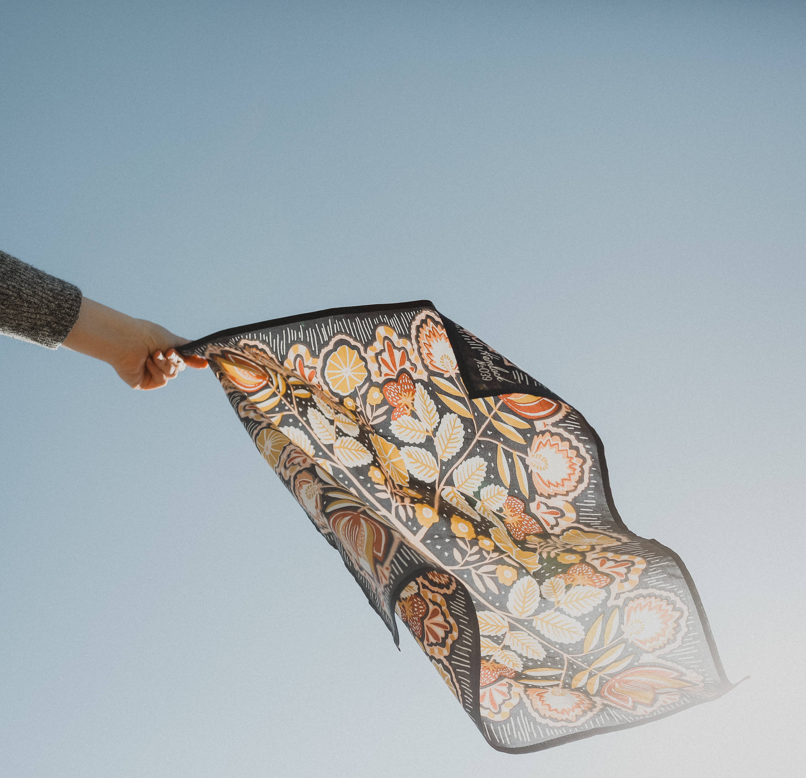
Can you tell how far the floral printed scarf is from the camera (m)? No need to be exact.
1.02 metres.
